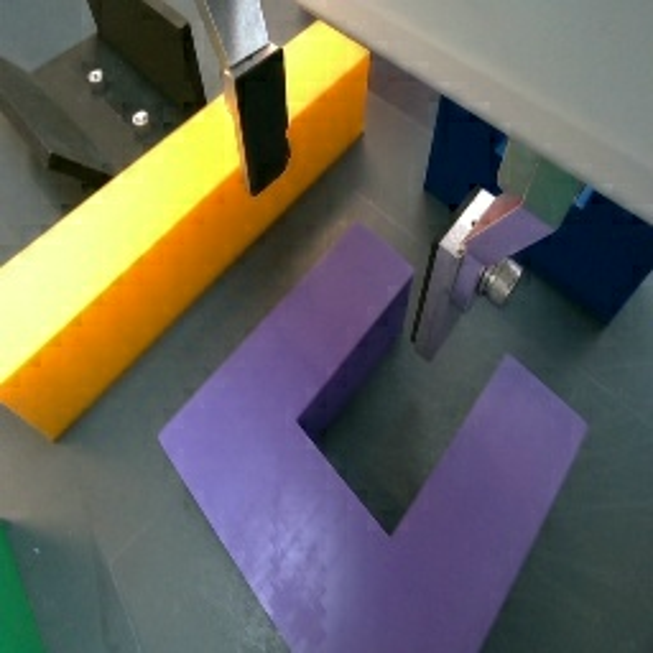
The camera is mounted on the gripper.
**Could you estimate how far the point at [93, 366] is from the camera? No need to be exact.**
6 in

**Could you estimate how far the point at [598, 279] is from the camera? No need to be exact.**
7 in

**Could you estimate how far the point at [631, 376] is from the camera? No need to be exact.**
7 in

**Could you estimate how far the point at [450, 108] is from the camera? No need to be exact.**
7 in

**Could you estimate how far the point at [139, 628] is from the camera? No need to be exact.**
5 in

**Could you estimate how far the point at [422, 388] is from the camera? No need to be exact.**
7 in

